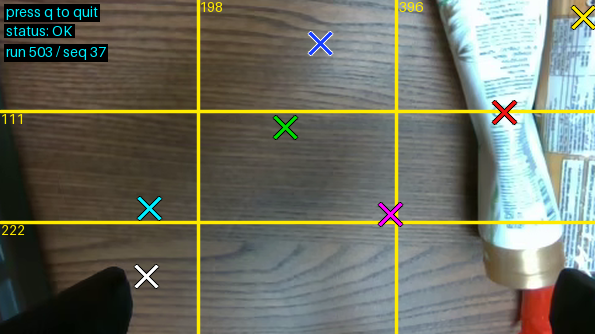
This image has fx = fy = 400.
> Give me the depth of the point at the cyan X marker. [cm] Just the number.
28.2
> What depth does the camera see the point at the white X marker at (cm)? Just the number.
29.7
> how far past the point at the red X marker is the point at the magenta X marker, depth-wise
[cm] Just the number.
6.0
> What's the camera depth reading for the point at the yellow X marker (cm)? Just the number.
20.5
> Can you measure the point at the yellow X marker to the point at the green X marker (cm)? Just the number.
18.6
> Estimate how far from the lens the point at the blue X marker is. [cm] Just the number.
24.6
